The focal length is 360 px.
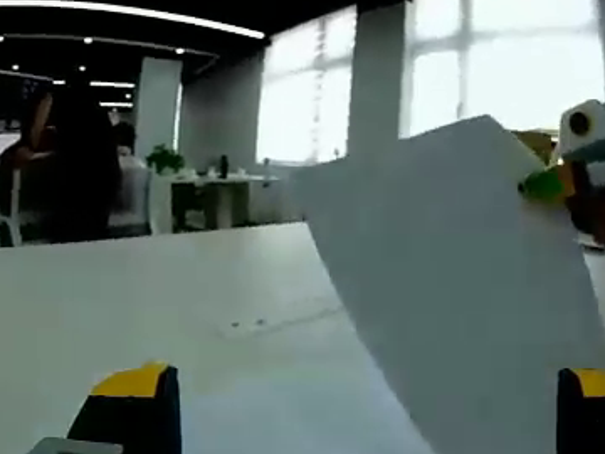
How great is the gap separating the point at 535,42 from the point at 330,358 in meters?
2.730

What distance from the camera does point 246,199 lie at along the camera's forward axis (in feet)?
11.651

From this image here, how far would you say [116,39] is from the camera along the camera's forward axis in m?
4.163

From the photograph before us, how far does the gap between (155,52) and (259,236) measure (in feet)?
18.126

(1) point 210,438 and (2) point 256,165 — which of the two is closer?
(1) point 210,438

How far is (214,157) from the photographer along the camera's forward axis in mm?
5864

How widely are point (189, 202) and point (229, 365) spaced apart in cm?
346.0

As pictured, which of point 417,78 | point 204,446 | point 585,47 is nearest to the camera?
point 204,446

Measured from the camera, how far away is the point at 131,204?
7.284 ft

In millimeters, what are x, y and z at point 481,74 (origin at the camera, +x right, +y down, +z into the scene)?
(1374, -1200, 2332)

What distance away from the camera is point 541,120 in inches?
78.63

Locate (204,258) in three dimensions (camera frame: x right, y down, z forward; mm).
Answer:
(-216, 68, 752)

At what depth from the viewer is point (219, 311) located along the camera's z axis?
49.7 centimetres

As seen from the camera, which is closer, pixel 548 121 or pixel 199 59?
pixel 548 121

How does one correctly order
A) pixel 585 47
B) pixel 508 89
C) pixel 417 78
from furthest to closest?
pixel 417 78 → pixel 508 89 → pixel 585 47

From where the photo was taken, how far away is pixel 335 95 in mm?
3620

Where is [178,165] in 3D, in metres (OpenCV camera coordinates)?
(-1.300, -0.613, 3.488)

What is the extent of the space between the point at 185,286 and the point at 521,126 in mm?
2493

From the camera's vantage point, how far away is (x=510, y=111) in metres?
2.190

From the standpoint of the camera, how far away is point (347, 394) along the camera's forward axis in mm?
315

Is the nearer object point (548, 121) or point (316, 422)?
point (316, 422)

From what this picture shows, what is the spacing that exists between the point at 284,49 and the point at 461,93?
271.3 centimetres

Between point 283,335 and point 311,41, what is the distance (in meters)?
4.192
